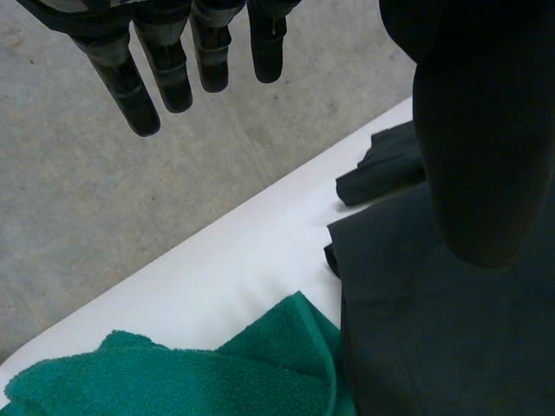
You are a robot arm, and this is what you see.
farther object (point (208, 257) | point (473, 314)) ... point (208, 257)
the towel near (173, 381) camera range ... 0.23 m
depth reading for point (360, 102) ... 0.77 m
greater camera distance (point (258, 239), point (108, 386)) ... point (258, 239)
